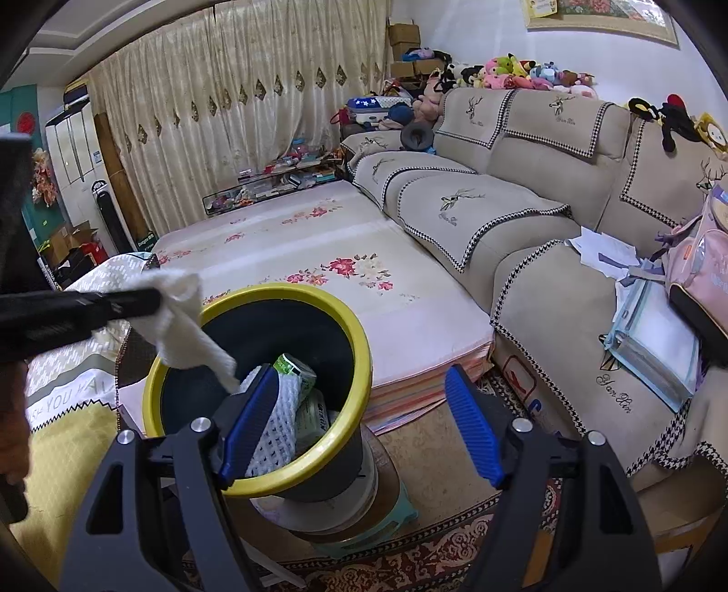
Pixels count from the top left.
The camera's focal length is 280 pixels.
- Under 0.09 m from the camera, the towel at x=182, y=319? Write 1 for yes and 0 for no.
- 0
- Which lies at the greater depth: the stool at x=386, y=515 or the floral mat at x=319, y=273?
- The floral mat.
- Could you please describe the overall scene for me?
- This looks like a lived-in room with a long sectional sofa, a wide flat surface covered in floral fabric, and pale patterned curtains. Plush toys line the top of the sofa, and papers and a pink bag rest on its right side. In the foreground, a black gripper holds something white and soft over an open container.
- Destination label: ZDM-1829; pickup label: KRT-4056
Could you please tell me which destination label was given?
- The destination label is ZDM-1829.
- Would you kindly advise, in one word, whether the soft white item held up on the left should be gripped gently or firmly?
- Gently
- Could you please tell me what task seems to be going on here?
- Putting trash in a bin
